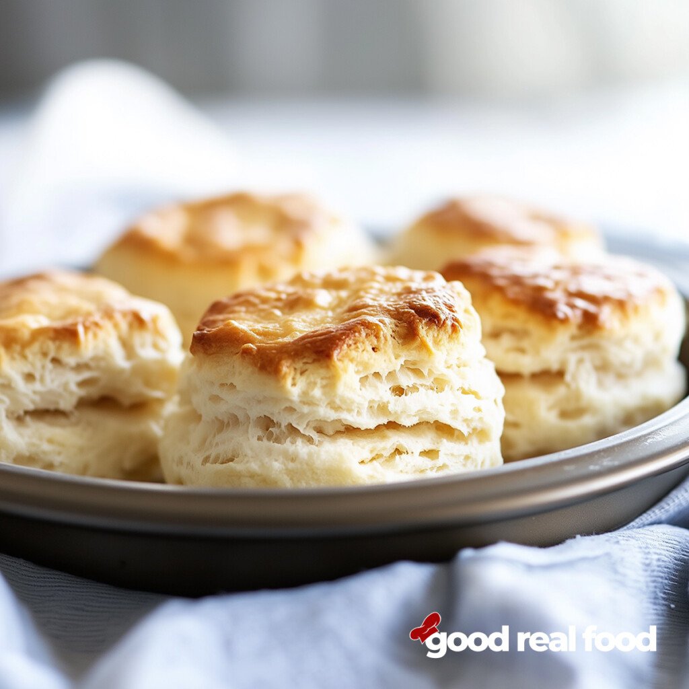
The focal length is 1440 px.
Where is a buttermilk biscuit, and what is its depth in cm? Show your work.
Location: (337, 385)
Edge pixels: (171, 415), (491, 363)
Span in pixels = sqrt((491 - 171)^2 + (415 - 363)^2) = 324 px
Physical span ≈ 6.4 cm
Depth = focal length * physical span / span in pixels = 1440 * 6.4 / 324 = 28.4 cm
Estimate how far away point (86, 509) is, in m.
0.261
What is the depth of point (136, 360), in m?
0.312
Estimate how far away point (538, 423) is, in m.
0.312
